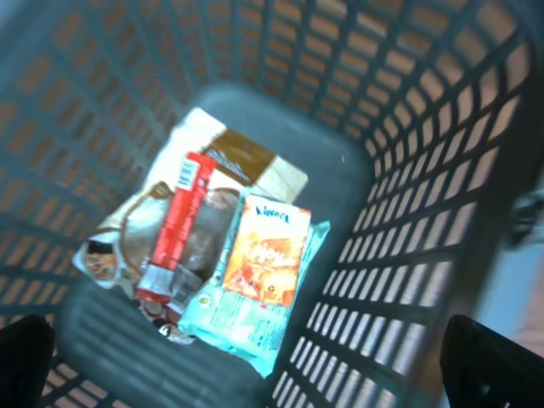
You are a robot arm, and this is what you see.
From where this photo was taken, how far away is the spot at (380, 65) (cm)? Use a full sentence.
Looking through the camera, the spot at (380, 65) is about 32.1 cm away.
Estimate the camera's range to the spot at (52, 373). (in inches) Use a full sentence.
Measured from the camera, the spot at (52, 373) is 12.5 in away.
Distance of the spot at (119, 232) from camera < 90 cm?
Yep.
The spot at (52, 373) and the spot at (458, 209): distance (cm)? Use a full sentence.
The Euclidean distance from the spot at (52, 373) to the spot at (458, 209) measures 35.5 cm.
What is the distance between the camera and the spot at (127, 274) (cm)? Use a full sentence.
In this image, the depth of the spot at (127, 274) is roughly 35.6 cm.
